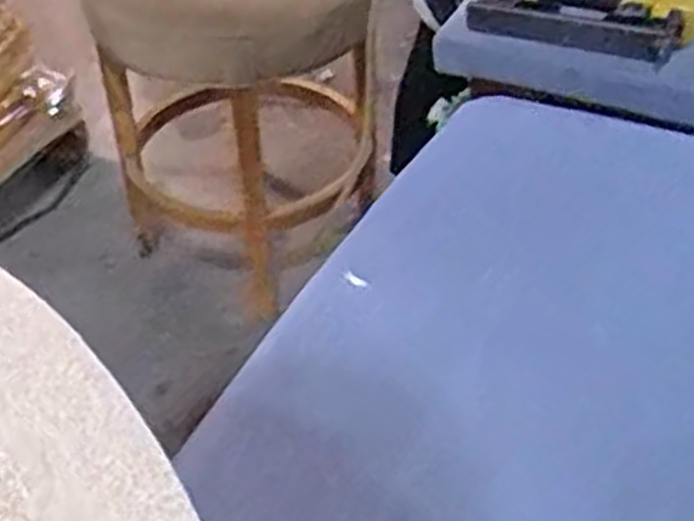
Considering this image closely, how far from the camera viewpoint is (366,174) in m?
1.80

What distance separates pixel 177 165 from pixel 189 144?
57mm

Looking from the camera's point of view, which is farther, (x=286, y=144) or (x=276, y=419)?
(x=286, y=144)

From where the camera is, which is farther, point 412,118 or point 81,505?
point 412,118

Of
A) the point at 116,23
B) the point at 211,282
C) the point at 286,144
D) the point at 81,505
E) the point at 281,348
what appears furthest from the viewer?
the point at 286,144

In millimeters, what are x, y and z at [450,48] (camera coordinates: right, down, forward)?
(99, -202, 891)

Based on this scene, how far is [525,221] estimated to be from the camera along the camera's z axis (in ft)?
2.81

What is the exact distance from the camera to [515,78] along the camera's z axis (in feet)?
2.78

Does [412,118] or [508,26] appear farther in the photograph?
[412,118]

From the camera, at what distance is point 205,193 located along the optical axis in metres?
2.11

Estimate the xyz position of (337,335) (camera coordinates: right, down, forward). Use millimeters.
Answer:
(-6, 51, 663)

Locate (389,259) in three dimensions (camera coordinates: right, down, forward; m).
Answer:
(0.039, -0.002, 0.855)

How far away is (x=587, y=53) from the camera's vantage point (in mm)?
801

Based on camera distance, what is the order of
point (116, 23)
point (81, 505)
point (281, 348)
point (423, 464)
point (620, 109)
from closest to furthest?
point (81, 505) < point (423, 464) < point (281, 348) < point (620, 109) < point (116, 23)

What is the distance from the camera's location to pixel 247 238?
5.932ft

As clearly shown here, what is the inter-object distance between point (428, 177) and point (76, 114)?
134.2 centimetres

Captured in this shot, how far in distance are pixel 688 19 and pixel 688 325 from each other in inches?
10.04

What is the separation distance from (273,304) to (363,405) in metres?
1.18

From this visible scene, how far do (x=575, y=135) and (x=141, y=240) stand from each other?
3.906 ft

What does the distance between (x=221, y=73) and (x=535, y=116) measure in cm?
73.9

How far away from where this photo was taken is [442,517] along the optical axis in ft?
1.77

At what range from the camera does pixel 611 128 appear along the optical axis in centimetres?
81.4

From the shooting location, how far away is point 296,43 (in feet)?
4.80
